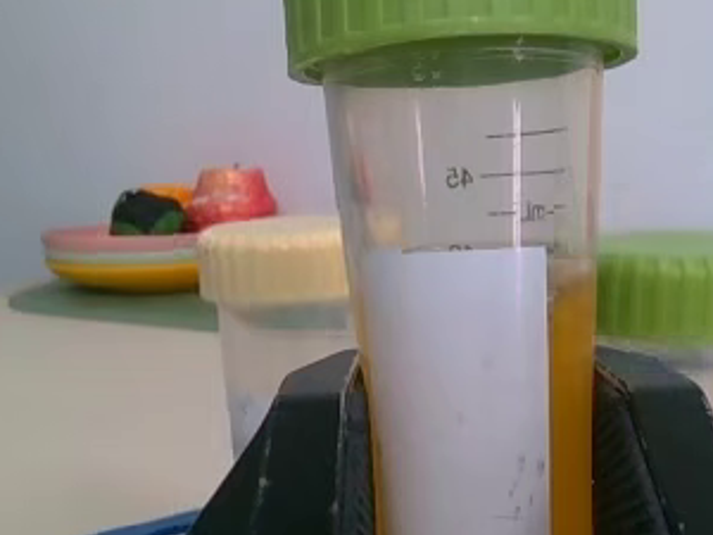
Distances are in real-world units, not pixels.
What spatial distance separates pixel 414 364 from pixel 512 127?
0.85 inches

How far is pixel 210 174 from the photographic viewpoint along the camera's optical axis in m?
0.795

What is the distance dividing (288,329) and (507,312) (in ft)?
0.285

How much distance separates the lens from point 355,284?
8.8cm

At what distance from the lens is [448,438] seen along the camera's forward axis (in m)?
0.080

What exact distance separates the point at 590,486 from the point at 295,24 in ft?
0.172

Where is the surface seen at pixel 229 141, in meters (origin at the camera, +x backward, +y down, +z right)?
(-0.842, -0.109, -0.109)

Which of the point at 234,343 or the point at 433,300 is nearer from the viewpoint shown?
the point at 433,300

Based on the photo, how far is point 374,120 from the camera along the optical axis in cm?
8.2

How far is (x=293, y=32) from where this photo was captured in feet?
0.282

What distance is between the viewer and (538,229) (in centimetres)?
8.2

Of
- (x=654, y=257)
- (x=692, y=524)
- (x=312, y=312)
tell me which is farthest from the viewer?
(x=312, y=312)

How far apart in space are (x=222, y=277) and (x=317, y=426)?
3.46 inches

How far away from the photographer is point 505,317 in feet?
0.262

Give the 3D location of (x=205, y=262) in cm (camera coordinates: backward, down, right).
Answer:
(-17.0, -0.1, -2.7)

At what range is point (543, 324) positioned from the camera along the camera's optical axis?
8.2 cm

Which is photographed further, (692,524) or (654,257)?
(654,257)

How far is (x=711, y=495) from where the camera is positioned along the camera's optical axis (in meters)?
0.070

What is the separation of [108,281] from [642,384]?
0.663m

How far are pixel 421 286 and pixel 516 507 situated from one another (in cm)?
2.2

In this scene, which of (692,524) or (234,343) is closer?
(692,524)

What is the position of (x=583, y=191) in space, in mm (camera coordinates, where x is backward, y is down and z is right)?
(-86, -7, 21)

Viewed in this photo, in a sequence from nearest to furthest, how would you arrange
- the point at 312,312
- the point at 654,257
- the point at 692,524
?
1. the point at 692,524
2. the point at 654,257
3. the point at 312,312
